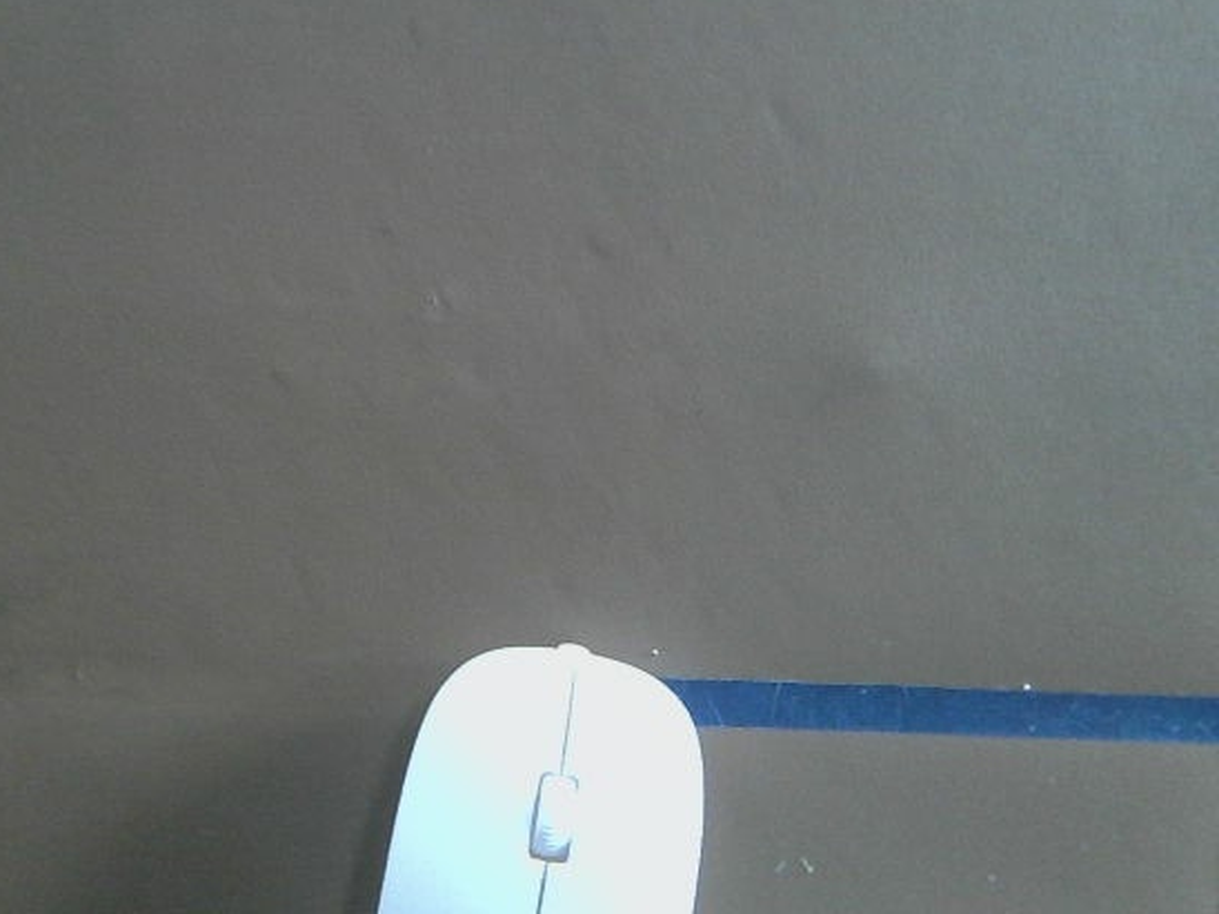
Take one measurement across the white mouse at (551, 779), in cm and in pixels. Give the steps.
Real size ≈ 5.5 cm
Edge pixels: (405, 779), (701, 779)
Size in pixels = 701 - 405 = 296 px
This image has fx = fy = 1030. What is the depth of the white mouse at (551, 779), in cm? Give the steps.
Distance from the camera = focal length · real size / size in pixels = 1030 · 5.5 / 296 = 19.1 cm
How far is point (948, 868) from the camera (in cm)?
21.1
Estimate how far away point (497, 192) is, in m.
0.201
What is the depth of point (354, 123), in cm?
20.0
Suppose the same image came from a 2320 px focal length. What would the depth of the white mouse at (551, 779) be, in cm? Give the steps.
Distance from the camera = focal length · real size / size in pixels = 2320 · 5.5 / 296 = 43.1 cm
